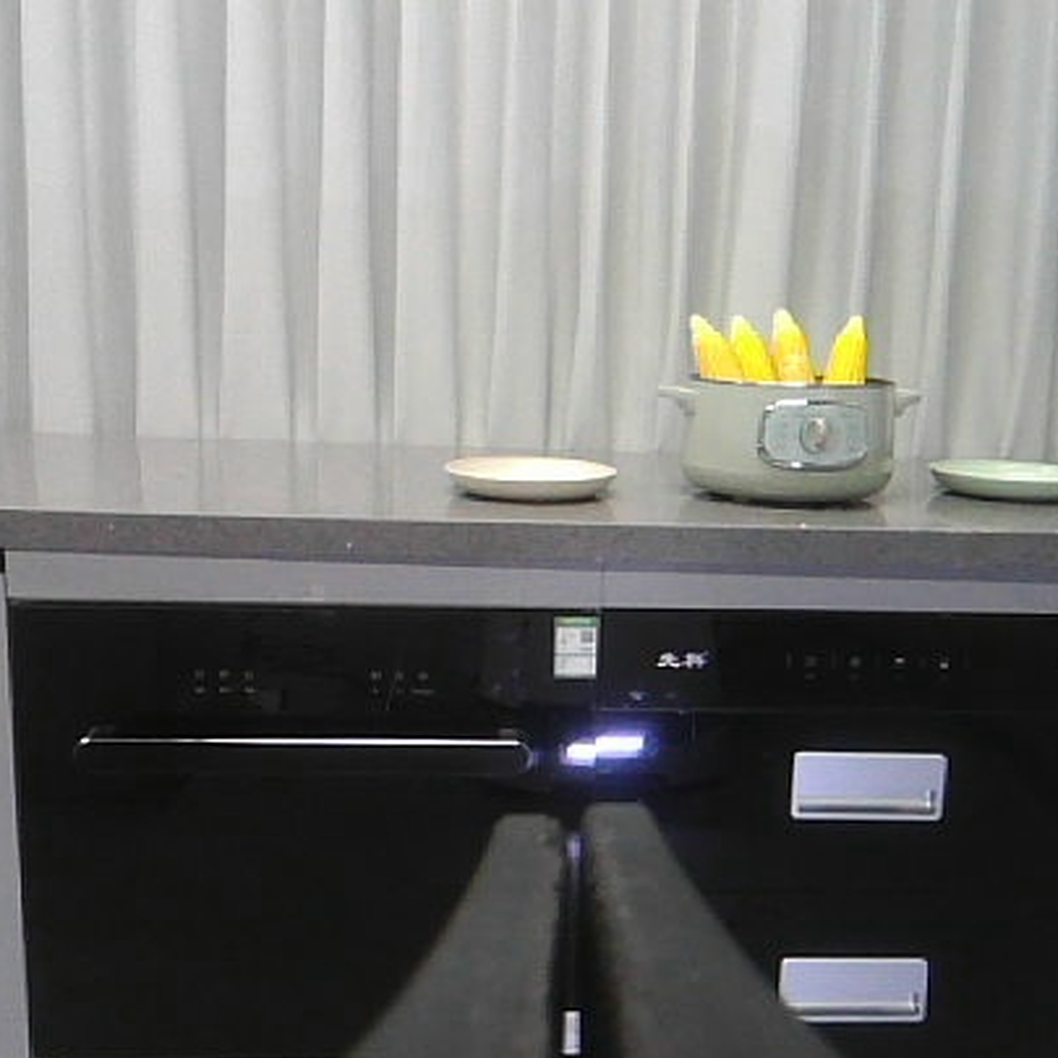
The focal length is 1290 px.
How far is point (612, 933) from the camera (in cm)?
8.8
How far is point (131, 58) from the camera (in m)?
1.754
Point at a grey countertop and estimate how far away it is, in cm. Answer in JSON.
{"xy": [596, 513], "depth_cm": 129.5}
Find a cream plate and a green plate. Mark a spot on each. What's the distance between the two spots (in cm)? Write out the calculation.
Cream plate: pixel (529, 479), depth ≈ 139.1 cm
Green plate: pixel (1012, 479), depth ≈ 149.7 cm
Difference in the image plane ≈ 55.5 cm
Depth difference = 149.7 − 139.1 = 10.6 cm
Straight-line distance = √(difference in the image plane² + depth difference²) = √(55.5² + 10.6²) = 56.5 cm
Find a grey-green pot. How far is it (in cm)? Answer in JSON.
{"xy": [790, 440], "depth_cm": 137.7}
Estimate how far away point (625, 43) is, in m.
1.795
